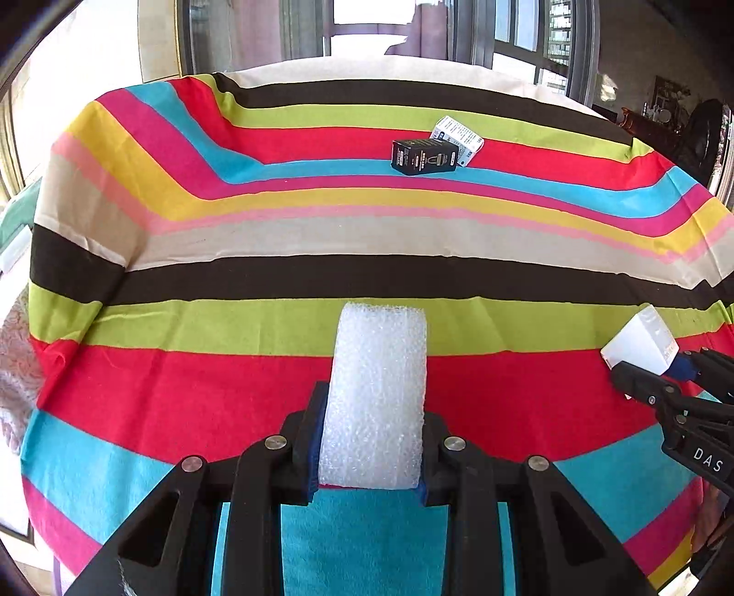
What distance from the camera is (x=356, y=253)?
0.20 metres

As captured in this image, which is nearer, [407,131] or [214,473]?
[214,473]

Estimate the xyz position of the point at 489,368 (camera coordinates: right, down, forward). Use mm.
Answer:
(66, 27, 137)

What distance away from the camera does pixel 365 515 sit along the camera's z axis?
9.2 cm

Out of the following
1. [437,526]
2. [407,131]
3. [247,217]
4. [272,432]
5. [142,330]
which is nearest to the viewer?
[437,526]

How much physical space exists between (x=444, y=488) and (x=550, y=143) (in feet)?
1.65

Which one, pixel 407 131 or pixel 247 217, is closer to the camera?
pixel 247 217

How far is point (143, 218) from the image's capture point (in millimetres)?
215

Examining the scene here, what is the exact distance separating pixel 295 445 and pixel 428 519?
0.210 feet

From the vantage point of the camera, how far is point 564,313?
0.16 meters

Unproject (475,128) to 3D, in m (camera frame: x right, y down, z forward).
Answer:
(0.170, -0.286, 0.335)

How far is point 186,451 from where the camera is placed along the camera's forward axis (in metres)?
0.10

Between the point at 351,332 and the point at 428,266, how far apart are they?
117 millimetres

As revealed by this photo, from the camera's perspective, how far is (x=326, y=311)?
16.2 centimetres

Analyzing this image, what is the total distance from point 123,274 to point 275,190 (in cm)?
18.3

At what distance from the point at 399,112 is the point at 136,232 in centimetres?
37.3

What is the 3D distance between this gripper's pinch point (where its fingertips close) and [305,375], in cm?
2.9

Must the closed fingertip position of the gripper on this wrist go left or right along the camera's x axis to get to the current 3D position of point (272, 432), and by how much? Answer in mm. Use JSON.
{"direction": "left", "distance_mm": 40}

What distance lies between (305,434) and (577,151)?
0.55 m

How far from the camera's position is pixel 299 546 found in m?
0.08

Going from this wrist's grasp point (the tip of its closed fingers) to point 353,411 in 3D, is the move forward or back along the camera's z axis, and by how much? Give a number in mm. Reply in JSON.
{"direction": "back", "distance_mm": 46}

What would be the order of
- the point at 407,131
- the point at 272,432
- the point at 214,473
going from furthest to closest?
the point at 407,131 → the point at 272,432 → the point at 214,473

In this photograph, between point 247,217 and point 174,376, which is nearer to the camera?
point 174,376

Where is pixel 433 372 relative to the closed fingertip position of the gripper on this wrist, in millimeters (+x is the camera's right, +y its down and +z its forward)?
(35, -7, 5)

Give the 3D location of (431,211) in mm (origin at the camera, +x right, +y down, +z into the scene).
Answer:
(64, -99, 246)

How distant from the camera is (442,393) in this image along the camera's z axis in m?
0.13

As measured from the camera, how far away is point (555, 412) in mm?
117
